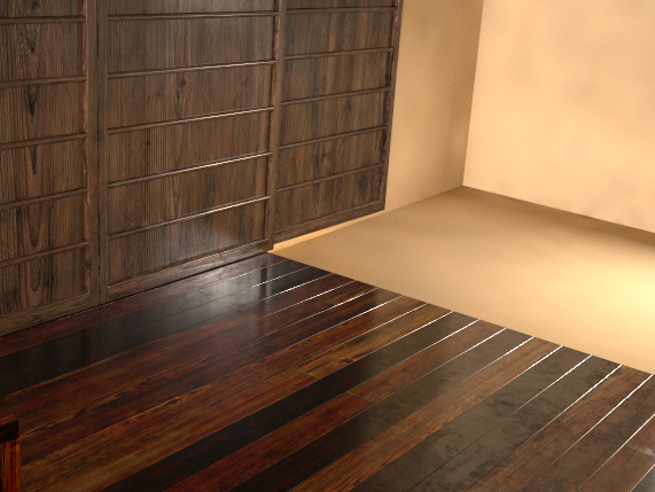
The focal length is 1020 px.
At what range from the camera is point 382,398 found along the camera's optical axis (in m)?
3.17

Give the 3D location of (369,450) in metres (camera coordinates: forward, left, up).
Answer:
(2.86, -0.12, -0.58)

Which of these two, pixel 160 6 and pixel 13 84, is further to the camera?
pixel 160 6

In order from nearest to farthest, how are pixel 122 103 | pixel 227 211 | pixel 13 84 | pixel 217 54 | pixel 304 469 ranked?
pixel 304 469 → pixel 13 84 → pixel 122 103 → pixel 217 54 → pixel 227 211

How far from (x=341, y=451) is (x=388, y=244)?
6.78 ft

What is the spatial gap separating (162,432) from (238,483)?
0.34m

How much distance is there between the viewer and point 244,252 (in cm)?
435

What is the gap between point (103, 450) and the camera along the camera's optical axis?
2787 millimetres

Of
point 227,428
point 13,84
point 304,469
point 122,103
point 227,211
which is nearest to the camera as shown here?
point 304,469

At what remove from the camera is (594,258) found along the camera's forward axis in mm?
4796

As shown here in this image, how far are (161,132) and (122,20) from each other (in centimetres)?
46

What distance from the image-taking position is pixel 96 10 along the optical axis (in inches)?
136

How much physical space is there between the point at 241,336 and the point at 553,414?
1116mm

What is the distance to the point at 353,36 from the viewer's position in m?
4.69

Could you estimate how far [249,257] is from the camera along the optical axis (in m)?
4.38

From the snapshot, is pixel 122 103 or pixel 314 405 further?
pixel 122 103

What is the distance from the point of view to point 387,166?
5.15 meters

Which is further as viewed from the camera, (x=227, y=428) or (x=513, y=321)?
(x=513, y=321)

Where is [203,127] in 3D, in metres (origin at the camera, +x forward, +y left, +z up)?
(3.99, 0.47, 0.45)

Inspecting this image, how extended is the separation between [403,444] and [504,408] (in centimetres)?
42

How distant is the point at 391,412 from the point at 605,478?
0.68 meters

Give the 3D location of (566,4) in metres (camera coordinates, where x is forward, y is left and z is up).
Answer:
(5.30, -1.26, 1.28)

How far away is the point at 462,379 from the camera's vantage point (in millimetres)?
3341
